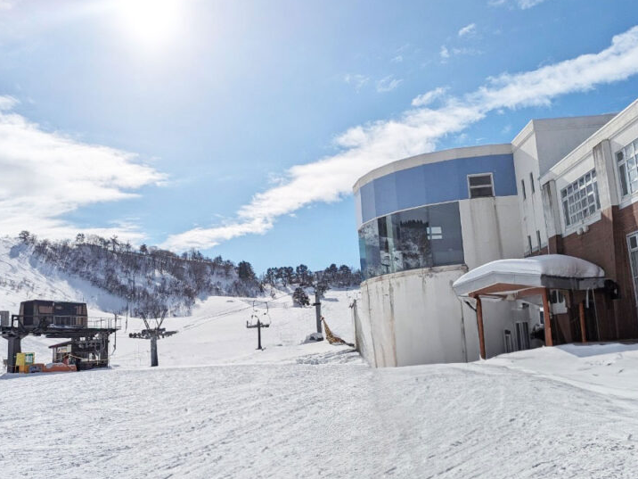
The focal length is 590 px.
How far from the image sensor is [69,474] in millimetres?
6253

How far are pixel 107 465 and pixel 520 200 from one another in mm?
22596

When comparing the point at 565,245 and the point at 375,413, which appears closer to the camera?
the point at 375,413

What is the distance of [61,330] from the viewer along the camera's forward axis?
38.6 m

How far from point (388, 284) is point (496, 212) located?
5.54 m

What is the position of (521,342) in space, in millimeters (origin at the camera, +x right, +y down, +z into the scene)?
(8332, 4270, 24780)

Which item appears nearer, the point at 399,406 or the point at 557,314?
the point at 399,406

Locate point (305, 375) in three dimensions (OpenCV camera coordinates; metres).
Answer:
(-0.42, 4.00, 17.31)

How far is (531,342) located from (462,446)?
19.2 meters

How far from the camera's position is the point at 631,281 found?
1841 cm

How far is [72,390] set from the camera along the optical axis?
54.2 feet

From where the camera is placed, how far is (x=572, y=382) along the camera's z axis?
39.0 ft

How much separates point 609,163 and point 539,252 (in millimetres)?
5830

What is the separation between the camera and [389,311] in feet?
85.4

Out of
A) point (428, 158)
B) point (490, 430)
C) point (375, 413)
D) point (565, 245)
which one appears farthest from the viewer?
point (428, 158)

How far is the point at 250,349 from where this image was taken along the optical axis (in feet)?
167

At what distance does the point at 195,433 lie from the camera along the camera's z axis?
838 centimetres

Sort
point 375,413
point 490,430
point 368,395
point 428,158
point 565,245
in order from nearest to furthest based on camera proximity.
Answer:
point 490,430 → point 375,413 → point 368,395 → point 565,245 → point 428,158

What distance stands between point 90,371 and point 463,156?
2093 cm

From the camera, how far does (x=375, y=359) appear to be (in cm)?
2694

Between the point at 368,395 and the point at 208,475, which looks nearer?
the point at 208,475

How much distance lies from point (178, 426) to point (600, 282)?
1520 centimetres

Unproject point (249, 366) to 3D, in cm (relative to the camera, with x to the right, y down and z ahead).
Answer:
(-296, 534, 2461)
